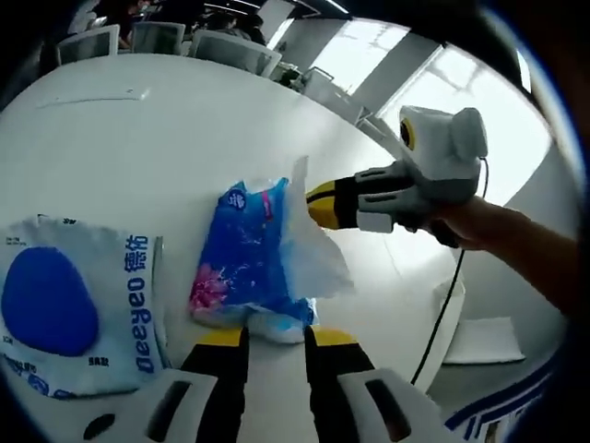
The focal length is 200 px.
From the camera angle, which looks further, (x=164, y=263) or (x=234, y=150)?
(x=234, y=150)

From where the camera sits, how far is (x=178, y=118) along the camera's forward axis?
0.231 m

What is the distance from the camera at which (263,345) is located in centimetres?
13.7

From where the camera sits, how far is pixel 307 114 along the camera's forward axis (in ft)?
1.646

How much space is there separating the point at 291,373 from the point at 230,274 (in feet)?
0.320

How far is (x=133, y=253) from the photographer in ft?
0.348

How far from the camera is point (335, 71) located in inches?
92.66

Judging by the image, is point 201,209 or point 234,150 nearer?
point 201,209

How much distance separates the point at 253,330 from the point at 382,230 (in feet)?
0.433

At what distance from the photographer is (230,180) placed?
0.700 ft

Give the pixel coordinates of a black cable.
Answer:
(442, 309)

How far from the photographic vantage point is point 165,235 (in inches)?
5.68

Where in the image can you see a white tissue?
(313,254)

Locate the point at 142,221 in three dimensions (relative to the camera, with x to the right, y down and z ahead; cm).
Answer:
(-12.6, -1.1, 13.7)

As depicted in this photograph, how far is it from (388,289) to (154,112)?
0.462 metres

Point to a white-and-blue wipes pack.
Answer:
(65,305)

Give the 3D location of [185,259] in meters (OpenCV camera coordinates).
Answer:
(-0.082, 0.021, 0.143)

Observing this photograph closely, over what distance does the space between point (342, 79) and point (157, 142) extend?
11.013 ft

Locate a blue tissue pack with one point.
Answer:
(242, 268)

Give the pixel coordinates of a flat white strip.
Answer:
(92,99)

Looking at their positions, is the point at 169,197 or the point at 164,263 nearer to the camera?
the point at 164,263

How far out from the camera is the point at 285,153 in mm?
304
